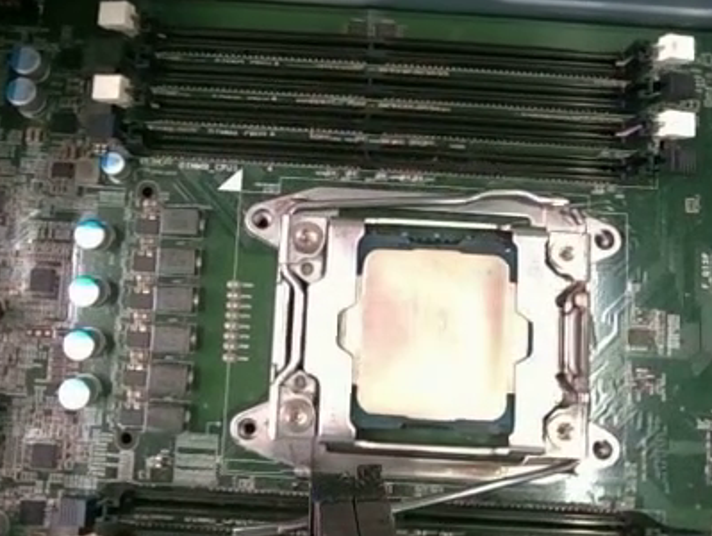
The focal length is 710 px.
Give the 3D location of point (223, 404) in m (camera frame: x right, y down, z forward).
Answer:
(-0.035, 0.036, 0.188)

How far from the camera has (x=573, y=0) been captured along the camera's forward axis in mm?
195

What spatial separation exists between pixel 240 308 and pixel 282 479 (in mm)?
46

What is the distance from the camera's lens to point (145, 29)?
0.18 m

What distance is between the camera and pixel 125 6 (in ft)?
0.57

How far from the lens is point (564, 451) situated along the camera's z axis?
18.9cm

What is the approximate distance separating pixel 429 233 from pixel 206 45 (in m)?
0.08

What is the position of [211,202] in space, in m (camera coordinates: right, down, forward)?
(-0.040, -0.018, 0.192)

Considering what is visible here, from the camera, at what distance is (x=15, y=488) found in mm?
182

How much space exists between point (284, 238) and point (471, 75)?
0.07 meters

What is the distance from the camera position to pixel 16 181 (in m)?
0.19

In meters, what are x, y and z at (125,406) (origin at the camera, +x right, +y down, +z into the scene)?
(-0.061, 0.037, 0.186)

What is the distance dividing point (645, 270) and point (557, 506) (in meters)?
0.07

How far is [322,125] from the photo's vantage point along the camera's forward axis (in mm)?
194

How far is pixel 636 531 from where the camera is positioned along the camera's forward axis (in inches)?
7.41

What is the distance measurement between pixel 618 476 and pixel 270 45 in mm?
149

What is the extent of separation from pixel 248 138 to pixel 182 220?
0.03 metres

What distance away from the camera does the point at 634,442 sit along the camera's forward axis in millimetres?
197
